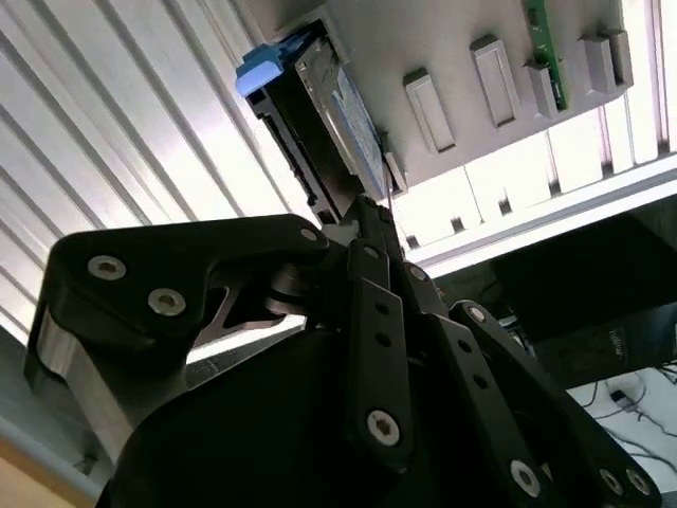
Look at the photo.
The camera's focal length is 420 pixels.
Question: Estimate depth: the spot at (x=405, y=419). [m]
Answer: 0.068 metres.

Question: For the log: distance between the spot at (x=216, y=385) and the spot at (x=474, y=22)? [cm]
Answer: 27.6 centimetres.

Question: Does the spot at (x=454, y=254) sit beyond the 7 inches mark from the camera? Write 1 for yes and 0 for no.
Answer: 1

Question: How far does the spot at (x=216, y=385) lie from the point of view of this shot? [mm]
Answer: 68 millimetres.

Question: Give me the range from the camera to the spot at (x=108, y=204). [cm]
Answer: 34.8 centimetres.

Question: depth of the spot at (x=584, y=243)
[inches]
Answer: 46.8 inches.

